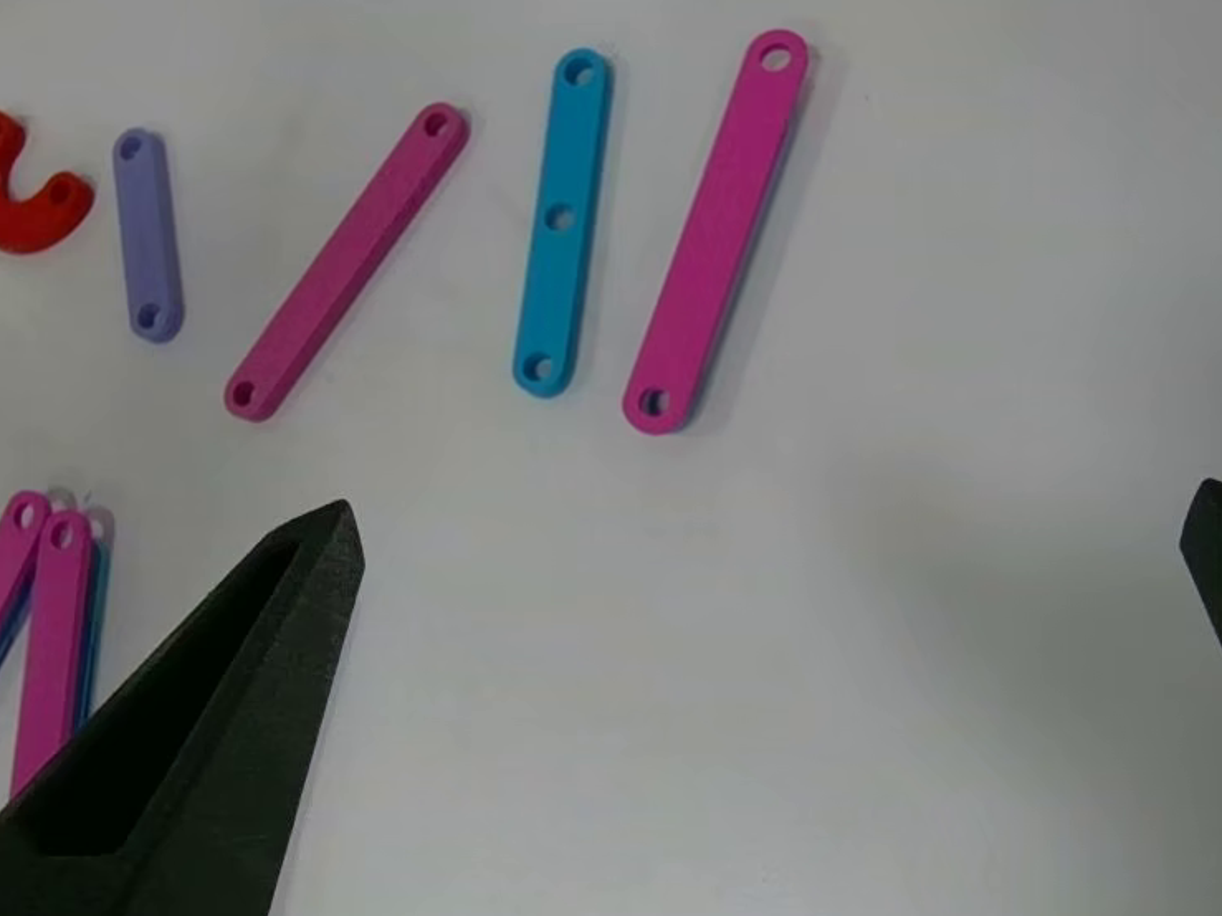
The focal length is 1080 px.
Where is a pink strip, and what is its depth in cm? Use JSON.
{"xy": [437, 136], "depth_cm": 36.3}
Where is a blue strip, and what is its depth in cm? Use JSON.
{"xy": [569, 189], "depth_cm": 34.5}
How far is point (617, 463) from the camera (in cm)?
33.1
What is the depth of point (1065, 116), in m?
0.311
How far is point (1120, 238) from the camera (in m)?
0.300
